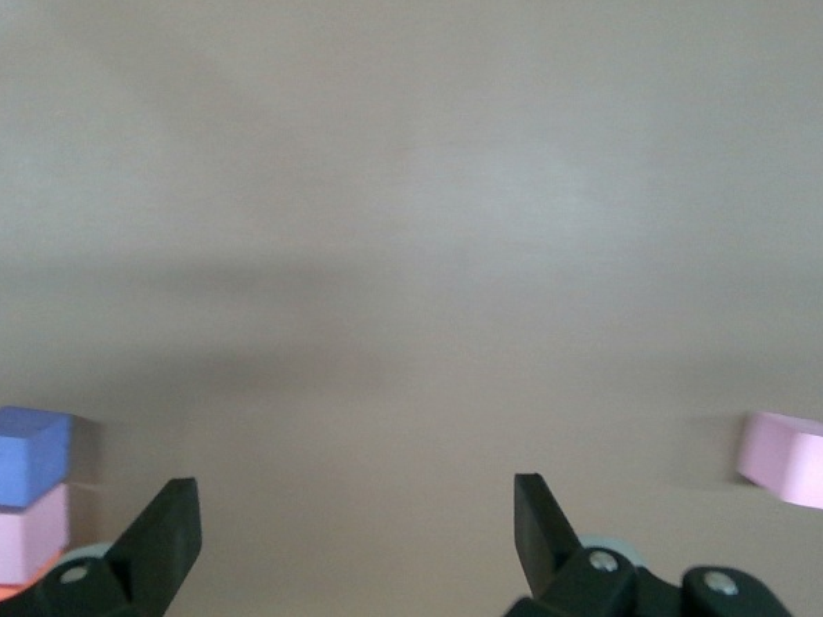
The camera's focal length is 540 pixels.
Must the end effector translate rightward to align with the matte purple foam cube near x=8, y=454? no
What's the camera's distance to the matte purple foam cube near x=8, y=454 in inches? Tell me briefly. Looking through the camera, the matte purple foam cube near x=8, y=454 is about 16.7 in away.
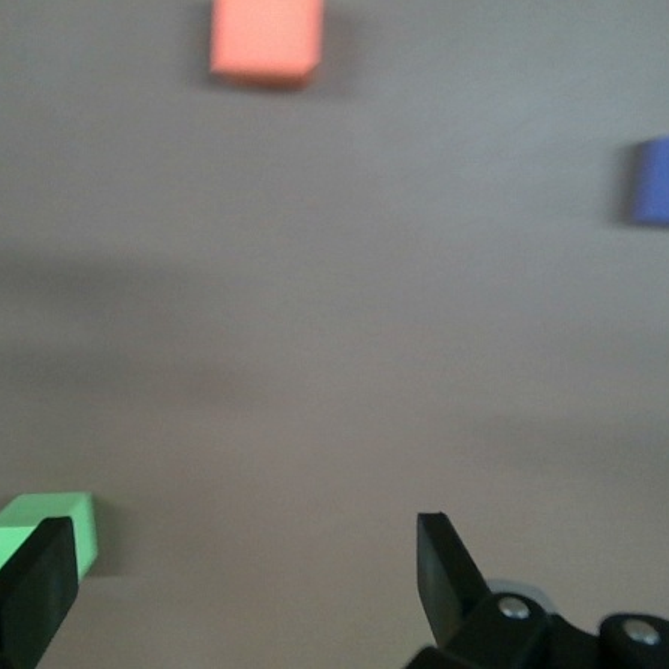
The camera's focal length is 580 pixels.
Must the end effector translate rightward to align with the green block near x=29, y=511? no
What's the camera's distance to the green block near x=29, y=511 in inches? Tell me briefly. Looking through the camera, the green block near x=29, y=511 is about 17.6 in away.
